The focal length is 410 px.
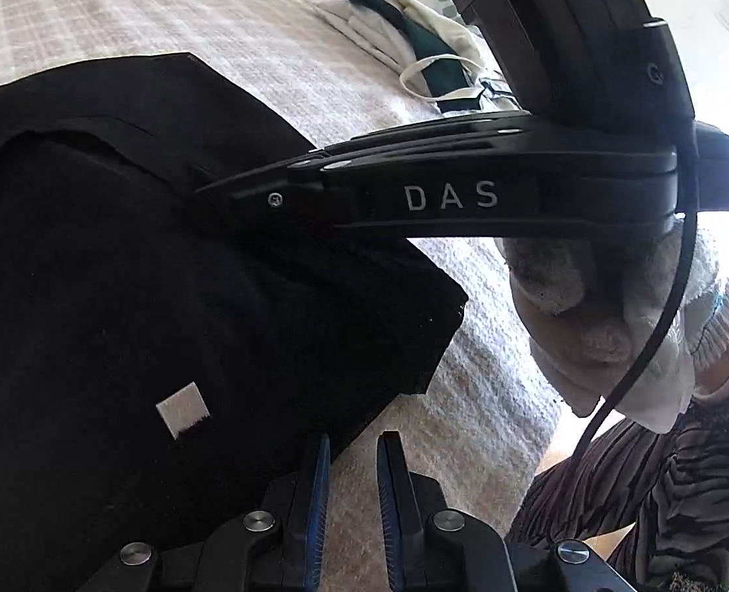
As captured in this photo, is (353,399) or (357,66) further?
(357,66)

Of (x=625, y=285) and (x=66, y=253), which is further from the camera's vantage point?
(x=625, y=285)

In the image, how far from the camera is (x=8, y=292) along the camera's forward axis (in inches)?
3.07

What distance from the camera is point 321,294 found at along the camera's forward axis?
0.134 meters

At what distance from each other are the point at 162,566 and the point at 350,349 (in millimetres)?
86

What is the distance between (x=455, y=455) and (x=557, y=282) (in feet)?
0.232

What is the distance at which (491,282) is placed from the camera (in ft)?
0.684

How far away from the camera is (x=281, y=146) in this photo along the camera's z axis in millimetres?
169

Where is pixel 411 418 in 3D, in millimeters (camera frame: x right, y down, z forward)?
(16, 42, 136)

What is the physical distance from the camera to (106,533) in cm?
6.8

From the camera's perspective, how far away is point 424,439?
13.4 cm

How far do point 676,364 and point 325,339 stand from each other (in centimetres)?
13.8

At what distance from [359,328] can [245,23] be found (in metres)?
0.291

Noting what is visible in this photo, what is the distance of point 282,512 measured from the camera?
74 mm

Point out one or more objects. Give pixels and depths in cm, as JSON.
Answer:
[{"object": "small white label", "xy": [183, 409], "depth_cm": 9.3}]

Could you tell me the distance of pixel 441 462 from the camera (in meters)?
0.132

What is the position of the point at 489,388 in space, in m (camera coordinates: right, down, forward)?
(0.053, 0.038, 0.163)

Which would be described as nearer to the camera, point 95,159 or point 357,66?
point 95,159
